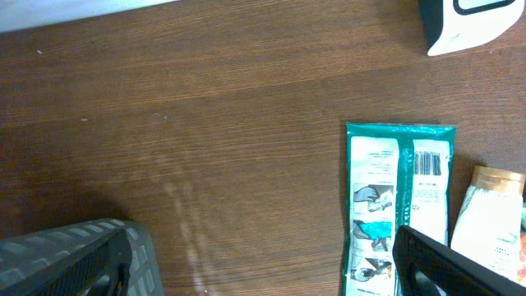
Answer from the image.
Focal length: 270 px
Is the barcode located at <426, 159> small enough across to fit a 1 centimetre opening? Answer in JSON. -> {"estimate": false}
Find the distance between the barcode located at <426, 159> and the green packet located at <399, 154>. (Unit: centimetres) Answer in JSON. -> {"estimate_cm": 3.6}
